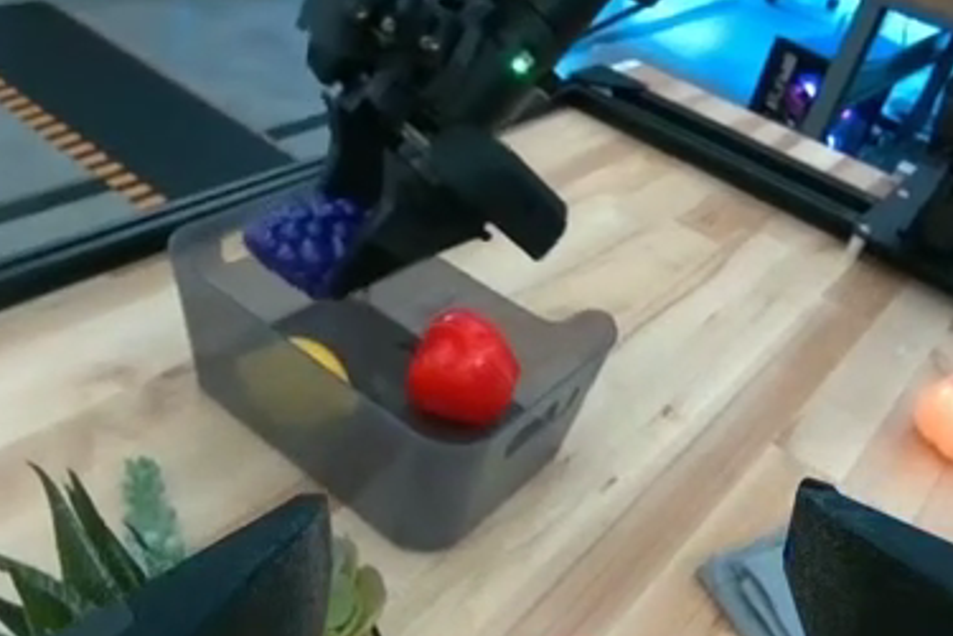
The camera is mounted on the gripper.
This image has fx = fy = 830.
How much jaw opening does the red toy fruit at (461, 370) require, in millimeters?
54 mm
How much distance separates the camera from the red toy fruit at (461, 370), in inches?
16.5 in
